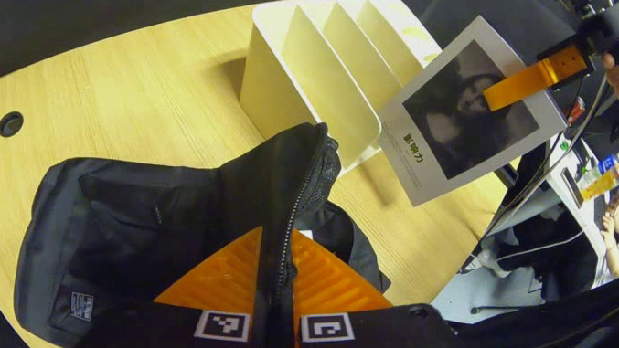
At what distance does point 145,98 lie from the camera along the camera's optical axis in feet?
1.396

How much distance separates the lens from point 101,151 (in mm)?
363

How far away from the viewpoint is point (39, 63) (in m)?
0.353

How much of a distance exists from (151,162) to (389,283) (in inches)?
17.01

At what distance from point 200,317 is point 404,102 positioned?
14.64 inches

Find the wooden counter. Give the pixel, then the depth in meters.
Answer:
(129, 87), 0.420 meters

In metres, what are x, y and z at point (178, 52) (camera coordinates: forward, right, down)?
(0.484, -0.255, -0.265)

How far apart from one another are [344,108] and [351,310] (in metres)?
0.357

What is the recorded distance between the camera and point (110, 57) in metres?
0.423

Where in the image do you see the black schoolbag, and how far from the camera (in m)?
(129, 234), 0.302 m

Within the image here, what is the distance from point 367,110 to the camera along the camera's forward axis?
1.234ft

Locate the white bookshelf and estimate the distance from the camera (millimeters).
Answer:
[321,59], 390 millimeters

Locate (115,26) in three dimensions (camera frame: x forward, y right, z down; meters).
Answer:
(0.411, -0.380, -0.315)

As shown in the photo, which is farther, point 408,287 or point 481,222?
point 481,222

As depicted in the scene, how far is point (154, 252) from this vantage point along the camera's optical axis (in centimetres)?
30.2

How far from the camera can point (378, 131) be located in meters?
0.382

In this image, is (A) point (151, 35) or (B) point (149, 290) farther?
(A) point (151, 35)

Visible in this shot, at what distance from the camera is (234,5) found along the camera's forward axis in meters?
0.563

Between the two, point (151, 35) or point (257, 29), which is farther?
point (151, 35)

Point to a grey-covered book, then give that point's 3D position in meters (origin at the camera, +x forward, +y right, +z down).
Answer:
(467,110), at (0.301, 0.188, -0.075)

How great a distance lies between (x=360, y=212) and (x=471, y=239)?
0.282 m
